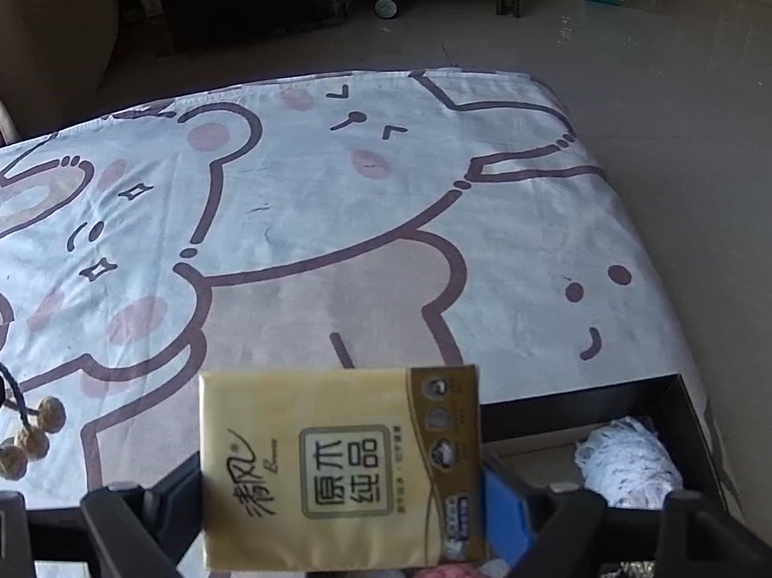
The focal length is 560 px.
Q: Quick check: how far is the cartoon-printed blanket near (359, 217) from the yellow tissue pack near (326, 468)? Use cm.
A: 33.4
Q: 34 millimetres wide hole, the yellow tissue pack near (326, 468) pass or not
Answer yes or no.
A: no
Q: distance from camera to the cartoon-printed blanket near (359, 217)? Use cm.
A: 43.2
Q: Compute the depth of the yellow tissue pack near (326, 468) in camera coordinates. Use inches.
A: 4.7
